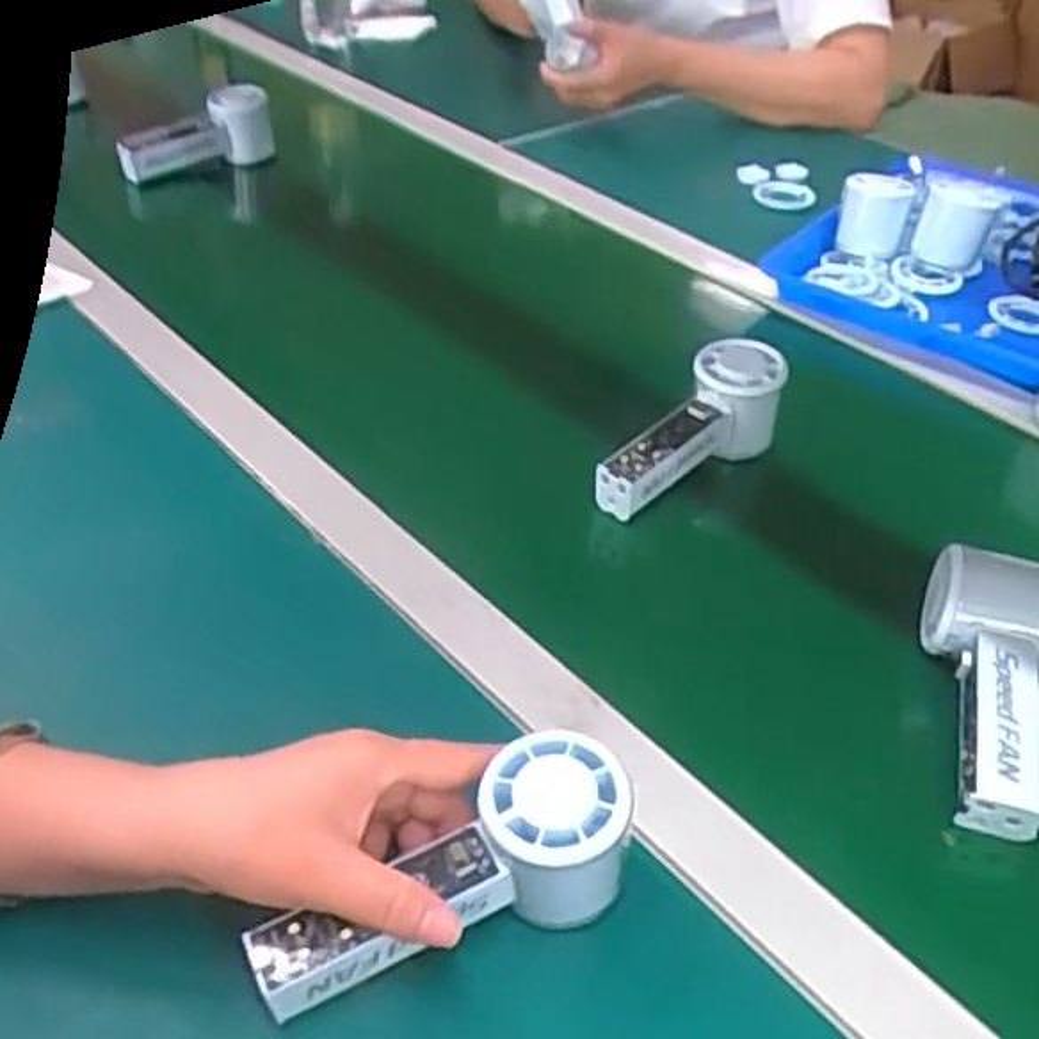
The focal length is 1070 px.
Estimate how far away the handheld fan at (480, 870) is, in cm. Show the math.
Opposite edges: (276, 1022), (625, 771)
True span ≈ 16.5 cm
Span in the image = √((625 − 276)² + (1022 − 771)²) = 430 px
Depth = focal length × true span ÷ span in the image = 1070 × 16.5 ÷ 430 = 41.1 cm
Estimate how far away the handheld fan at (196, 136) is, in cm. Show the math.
Opposite edges: (116, 149), (271, 121)
True span ≈ 14.6 cm
Span in the image = √((271 − 116)² + (149 − 121)²) = 158 px
Depth = focal length × true span ÷ span in the image = 1070 × 14.6 ÷ 158 = 98.9 cm
